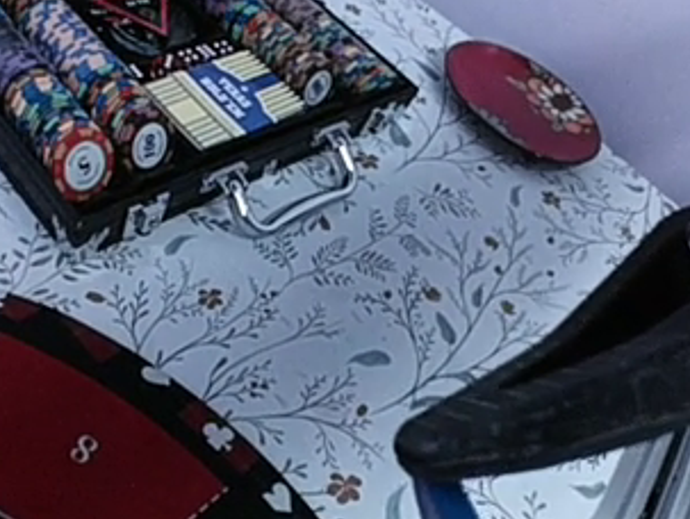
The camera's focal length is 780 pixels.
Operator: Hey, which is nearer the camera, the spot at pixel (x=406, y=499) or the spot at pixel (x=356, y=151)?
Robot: the spot at pixel (x=406, y=499)
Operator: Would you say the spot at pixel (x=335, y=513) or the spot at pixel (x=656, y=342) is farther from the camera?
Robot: the spot at pixel (x=335, y=513)
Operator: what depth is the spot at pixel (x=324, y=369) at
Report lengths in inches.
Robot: 16.1 inches
